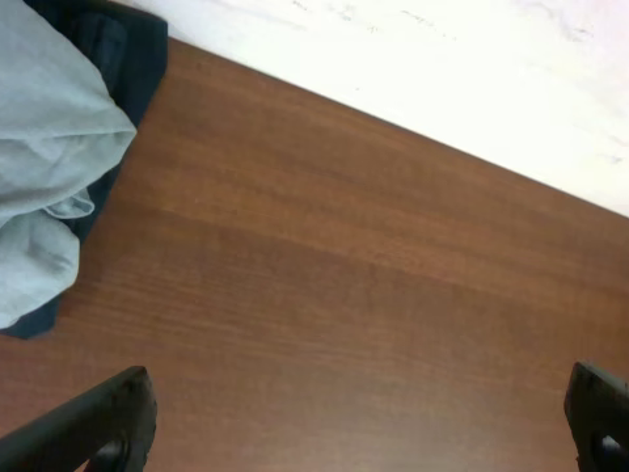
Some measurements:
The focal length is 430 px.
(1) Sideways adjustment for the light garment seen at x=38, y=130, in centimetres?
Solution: 19.8 centimetres to the left
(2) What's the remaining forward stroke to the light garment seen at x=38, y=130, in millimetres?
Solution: 188 millimetres
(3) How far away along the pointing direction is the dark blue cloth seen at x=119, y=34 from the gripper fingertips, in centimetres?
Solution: 27.4 centimetres
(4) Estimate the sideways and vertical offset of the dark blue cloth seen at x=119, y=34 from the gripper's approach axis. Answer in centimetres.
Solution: 18.1 centimetres to the left and 6.9 centimetres up
